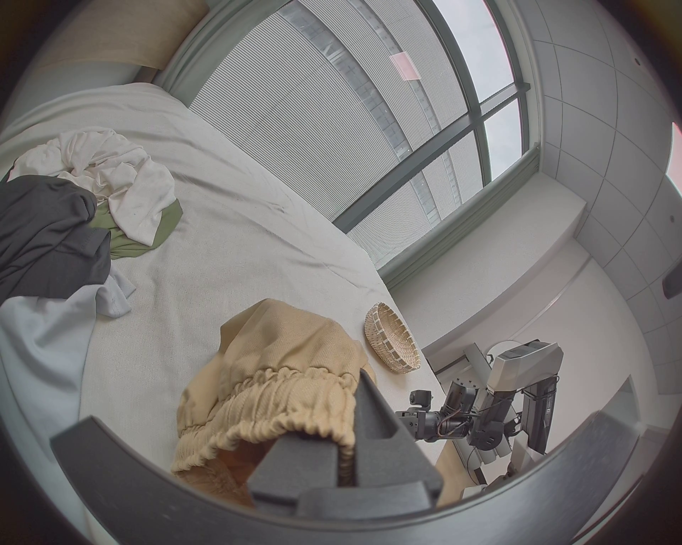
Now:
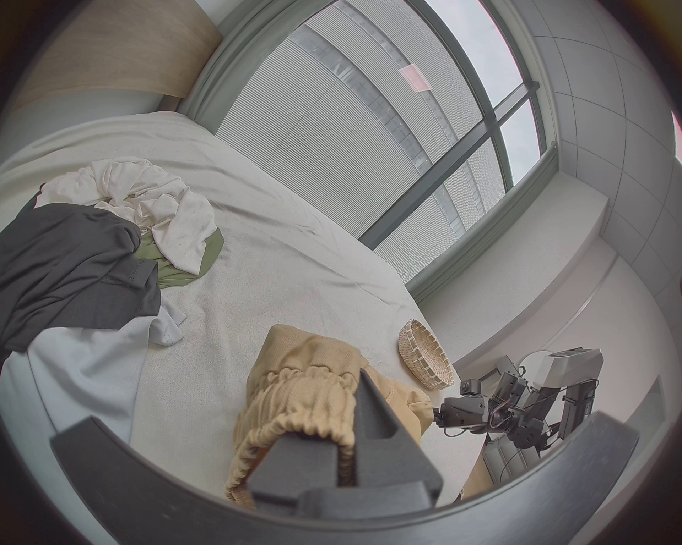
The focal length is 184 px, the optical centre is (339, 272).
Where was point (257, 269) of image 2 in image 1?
[216, 243]
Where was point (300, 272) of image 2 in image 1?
[263, 248]
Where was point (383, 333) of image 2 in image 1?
[349, 314]
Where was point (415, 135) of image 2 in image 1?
[397, 121]
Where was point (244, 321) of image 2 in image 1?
[197, 295]
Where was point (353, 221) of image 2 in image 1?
[327, 203]
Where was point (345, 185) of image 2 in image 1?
[321, 165]
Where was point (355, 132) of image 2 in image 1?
[335, 113]
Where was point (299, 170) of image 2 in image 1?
[274, 148]
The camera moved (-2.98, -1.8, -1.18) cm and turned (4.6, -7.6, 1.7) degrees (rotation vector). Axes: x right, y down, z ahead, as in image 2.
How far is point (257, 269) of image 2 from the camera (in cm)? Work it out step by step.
Match in image 1: (216, 243)
Lens distortion: too large to triangulate
Depth ≈ 36.9 cm
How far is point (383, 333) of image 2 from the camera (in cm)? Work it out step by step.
Match in image 1: (349, 314)
Lens distortion: small
With the camera's turn undone = (349, 314) rotated by (-4.6, 7.6, -1.7) degrees = (376, 330)
Shift in x = 376 - 383 = -7 px, too small to triangulate
Depth ≈ 57.6 cm
